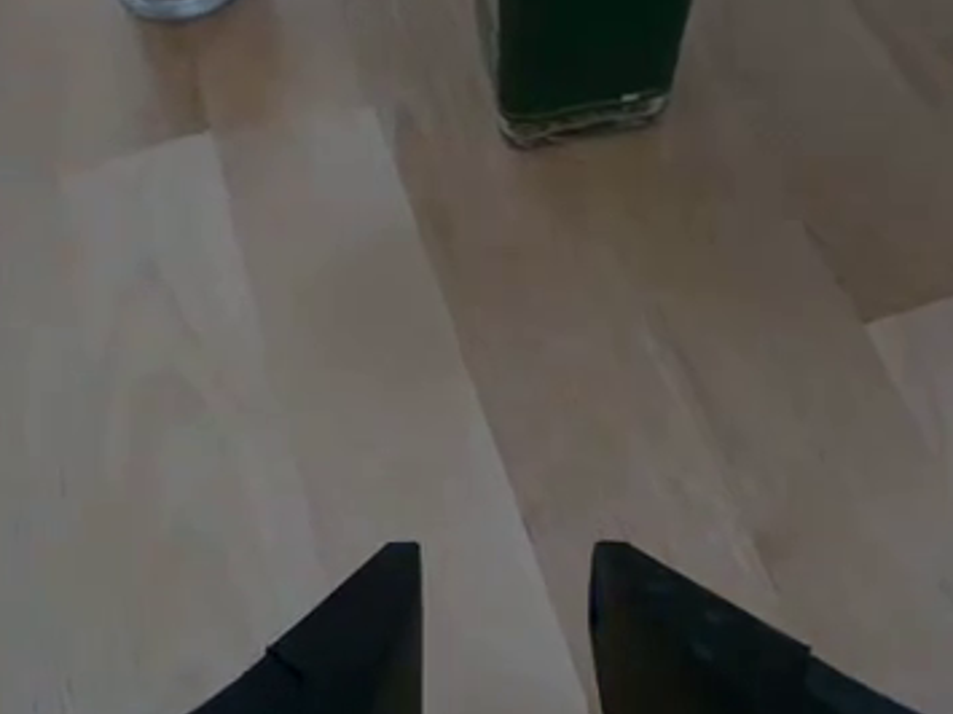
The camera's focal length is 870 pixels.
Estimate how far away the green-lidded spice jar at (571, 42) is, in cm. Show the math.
True size ≈ 4.5 cm
Endpoints: (484, 42), (680, 42)
Size in pixels = 680 − 484 = 196 px
Distance = focal length × true size / size in pixels = 870 × 4.5 / 196 = 20.0 cm
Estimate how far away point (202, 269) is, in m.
0.214
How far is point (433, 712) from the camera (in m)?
0.170
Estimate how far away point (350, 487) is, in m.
0.189
